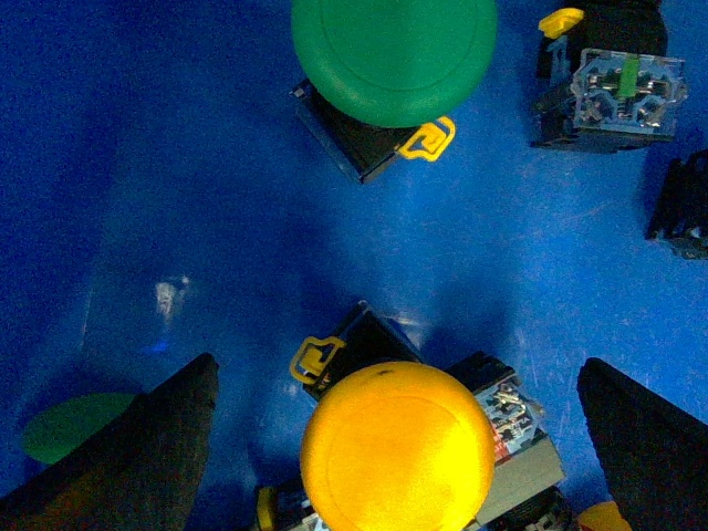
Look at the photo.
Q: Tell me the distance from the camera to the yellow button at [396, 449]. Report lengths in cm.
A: 8.3cm
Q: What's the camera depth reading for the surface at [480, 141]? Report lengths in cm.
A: 16.2cm
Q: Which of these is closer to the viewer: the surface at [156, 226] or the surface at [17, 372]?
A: the surface at [17, 372]
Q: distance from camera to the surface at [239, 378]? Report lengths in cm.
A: 15.6cm
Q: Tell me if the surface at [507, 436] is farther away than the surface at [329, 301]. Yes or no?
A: no
